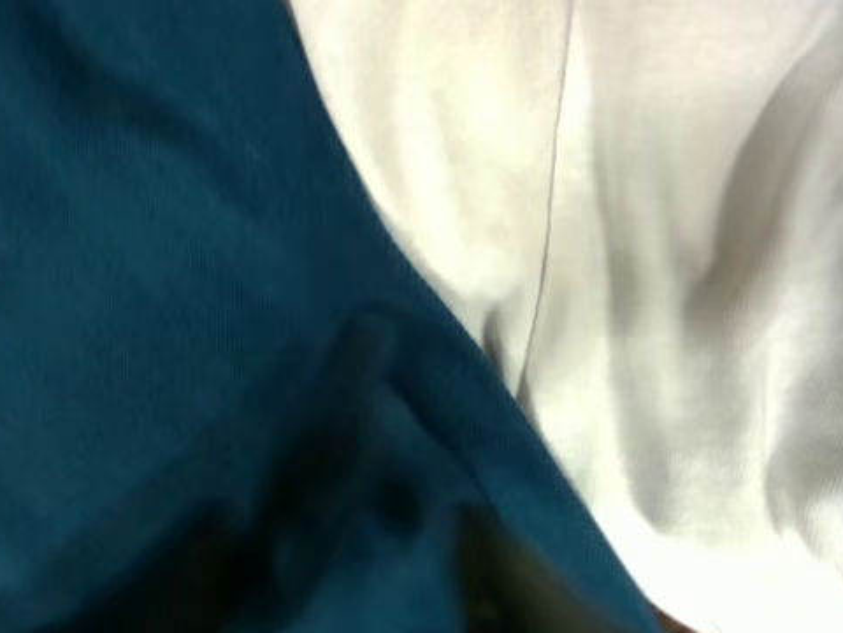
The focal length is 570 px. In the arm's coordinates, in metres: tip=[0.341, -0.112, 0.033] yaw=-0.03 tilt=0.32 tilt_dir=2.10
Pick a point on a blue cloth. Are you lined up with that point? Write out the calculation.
Blue cloth: pixel (97, 254)
Where the gripper would land: (378, 444)
Error right in the image ≈ -0.074 m
Error up in the image ≈ 0.042 m
Image right, in the arm's axes = (cos(yaw), sin(yaw)) = (cos(-0.03), sin(-0.03)) = (1.000, -0.030)
Image up, in the arm's axes = (-sin(yaw), cos(yaw)) = (0.030, 1.000)
Move = error right × image right + error up × image up = -0.074 × (1.000, -0.030) + 0.042 × (0.030, 1.000) = (-0.073, 0.044) m
Target = tip + move = (0.341, -0.112) + (-0.073, 0.044) = (0.268, -0.068) m
Length of the move = √((-0.073)² + 0.044²) = 0.085 m
Lined up (within 0.02 m)? 0.085 ≥ 0.02, so no
